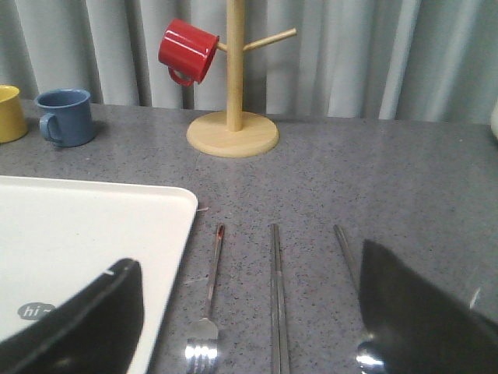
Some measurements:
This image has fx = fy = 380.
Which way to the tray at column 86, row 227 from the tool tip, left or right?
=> Left.
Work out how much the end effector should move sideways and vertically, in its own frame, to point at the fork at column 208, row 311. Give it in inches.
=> 1.5 inches left, 6.2 inches down.
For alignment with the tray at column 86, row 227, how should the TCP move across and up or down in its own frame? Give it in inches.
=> 7.1 inches left, 5.1 inches down.
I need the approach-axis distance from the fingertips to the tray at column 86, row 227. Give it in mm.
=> About 279 millimeters.
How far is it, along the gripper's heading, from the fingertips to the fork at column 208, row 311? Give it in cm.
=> About 17.6 centimeters.
